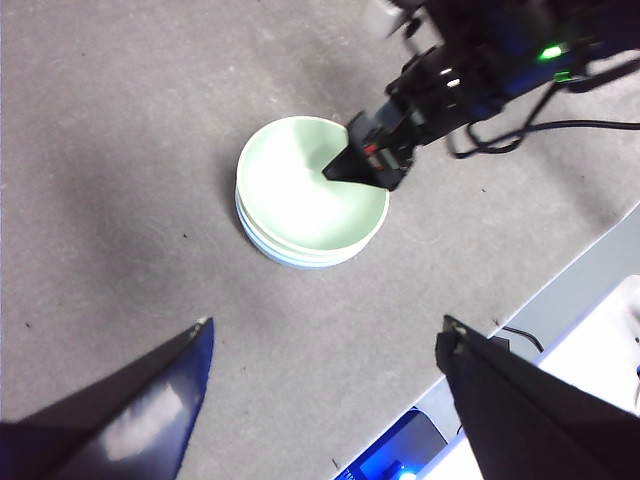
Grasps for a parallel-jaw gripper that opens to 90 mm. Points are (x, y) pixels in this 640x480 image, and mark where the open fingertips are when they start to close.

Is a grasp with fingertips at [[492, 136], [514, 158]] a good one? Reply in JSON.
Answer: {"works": true}

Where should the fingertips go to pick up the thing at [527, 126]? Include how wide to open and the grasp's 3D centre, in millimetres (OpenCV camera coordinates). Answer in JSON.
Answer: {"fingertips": [[526, 93], [535, 149]], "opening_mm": 89, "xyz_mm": [255, -150, 570]}

